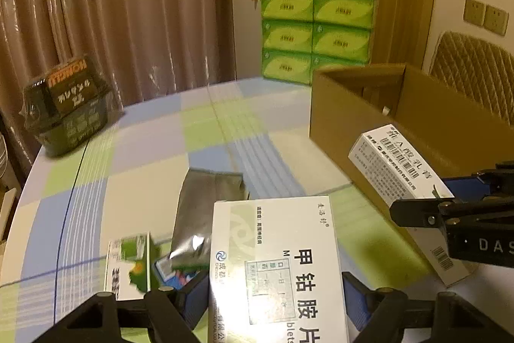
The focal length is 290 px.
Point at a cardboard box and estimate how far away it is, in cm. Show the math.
Location: (277, 292)
Edge pixels: (210, 276), (341, 278)
Size in the image = sqrt((341 - 210)^2 + (278 - 276)^2) = 131 px
Actual size ≈ 6.4 cm
Depth = focal length * actual size / size in the image = 290 * 6.4 / 131 = 14.2 cm
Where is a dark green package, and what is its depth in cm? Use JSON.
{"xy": [67, 103], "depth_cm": 38.6}
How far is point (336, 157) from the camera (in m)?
0.42
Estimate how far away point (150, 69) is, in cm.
122.1
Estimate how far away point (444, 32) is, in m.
0.68
